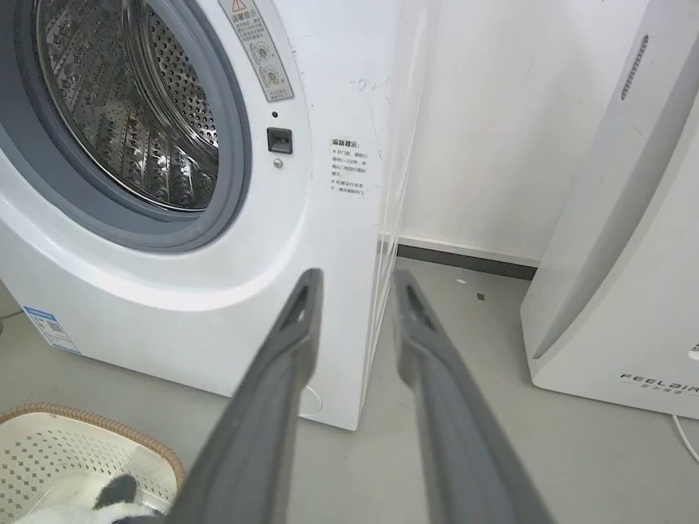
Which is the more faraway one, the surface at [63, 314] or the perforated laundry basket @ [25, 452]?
The surface at [63, 314].

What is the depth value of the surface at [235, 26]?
27.4 cm.

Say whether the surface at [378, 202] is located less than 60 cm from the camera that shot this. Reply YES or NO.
YES.

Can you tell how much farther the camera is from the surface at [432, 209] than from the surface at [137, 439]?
44.2 cm.

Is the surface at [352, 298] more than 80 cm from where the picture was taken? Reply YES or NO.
NO.

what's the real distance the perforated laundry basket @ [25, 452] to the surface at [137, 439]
19.7 cm.

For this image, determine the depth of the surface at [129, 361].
62.5 cm.

